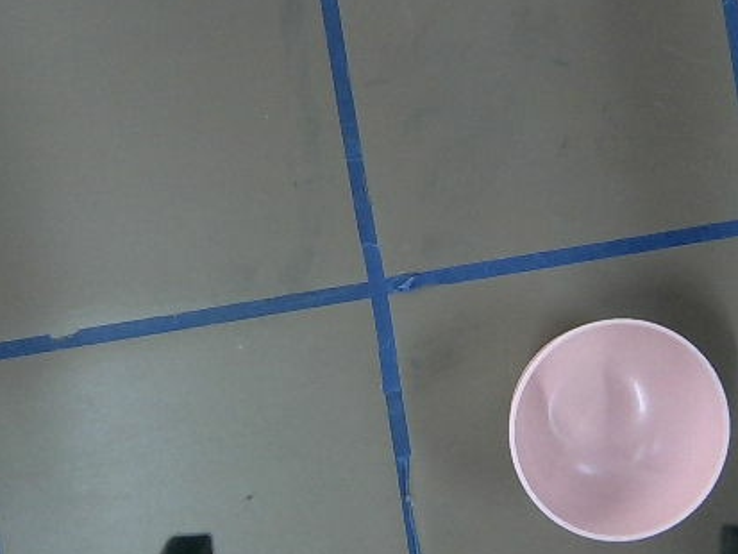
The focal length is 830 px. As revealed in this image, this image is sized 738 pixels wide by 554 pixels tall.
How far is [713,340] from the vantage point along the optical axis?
1.620 ft

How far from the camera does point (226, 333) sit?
484 mm

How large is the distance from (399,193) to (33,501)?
0.27m

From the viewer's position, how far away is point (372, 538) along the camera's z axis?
0.49 meters

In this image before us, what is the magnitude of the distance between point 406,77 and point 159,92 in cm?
14.1

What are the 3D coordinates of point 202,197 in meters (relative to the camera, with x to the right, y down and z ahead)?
(-0.095, -0.046, 0.478)

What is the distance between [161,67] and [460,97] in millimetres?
171

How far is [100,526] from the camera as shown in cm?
48.8

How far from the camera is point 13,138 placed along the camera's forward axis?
473 mm

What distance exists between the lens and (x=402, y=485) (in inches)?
19.42

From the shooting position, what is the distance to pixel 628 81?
1.578ft

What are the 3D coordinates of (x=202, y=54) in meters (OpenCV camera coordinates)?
(-0.095, -0.127, 0.473)

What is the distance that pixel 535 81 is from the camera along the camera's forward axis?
0.48 meters

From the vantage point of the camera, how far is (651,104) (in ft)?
1.58

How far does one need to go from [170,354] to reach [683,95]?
1.104ft

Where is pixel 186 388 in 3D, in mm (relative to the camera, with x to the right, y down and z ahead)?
(-105, 64, 485)

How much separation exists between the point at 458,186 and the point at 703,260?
15.4cm

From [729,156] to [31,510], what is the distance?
1.499 feet
